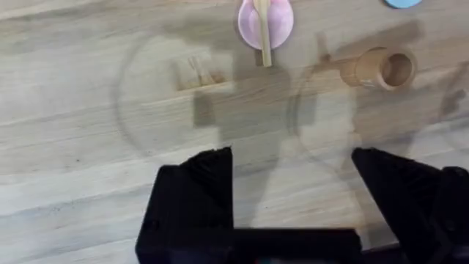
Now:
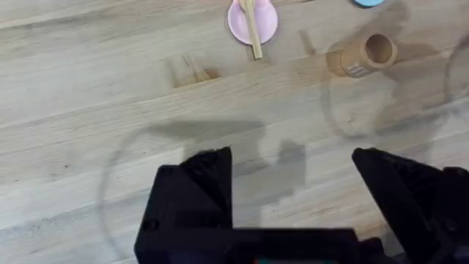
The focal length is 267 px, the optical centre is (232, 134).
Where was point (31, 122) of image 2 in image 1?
[41, 119]
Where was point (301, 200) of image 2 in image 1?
[292, 200]
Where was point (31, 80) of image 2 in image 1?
[36, 77]
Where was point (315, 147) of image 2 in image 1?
[313, 155]
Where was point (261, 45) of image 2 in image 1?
[272, 51]
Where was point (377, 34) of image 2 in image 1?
[397, 54]
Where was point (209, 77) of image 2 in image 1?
[215, 81]
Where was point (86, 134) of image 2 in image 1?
[93, 132]
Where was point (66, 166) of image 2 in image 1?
[78, 160]
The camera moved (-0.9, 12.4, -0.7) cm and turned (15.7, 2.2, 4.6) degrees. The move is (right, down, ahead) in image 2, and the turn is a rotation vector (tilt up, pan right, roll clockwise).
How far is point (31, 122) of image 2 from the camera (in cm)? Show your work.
Match in image 1: (41, 119)
Lens distortion: small
With the camera's turn undone = (41, 119) rotated by (-15.7, -2.2, -4.6) degrees = (21, 211)
Shift in y = 211 - 122 = 89 px
Pixels from centre = 211 - 134 = 77 px
Depth = (focal length · move down - pixels from centre · move ahead) / shift = (267 · 12.4 - 77 · (-0.7)) / 89 = (3310.8 - (-53.9)) / 89 = 3364.7 / 89 = 37.8 cm
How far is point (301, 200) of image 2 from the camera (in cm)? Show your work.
Match in image 1: (292, 200)
Lens distortion: small
With the camera's turn undone = (292, 200) rotated by (-15.7, -2.2, -4.6) degrees = (296, 279)
Shift in y = 279 - 200 = 79 px
Pixels from centre = 279 - 134 = 145 px
Depth = (focal length · move down - pixels from centre · move ahead) / shift = (267 · 12.4 - 145 · (-0.7)) / 79 = (3310.8 - (-101.5)) / 79 = 3412.3 / 79 = 43.2 cm
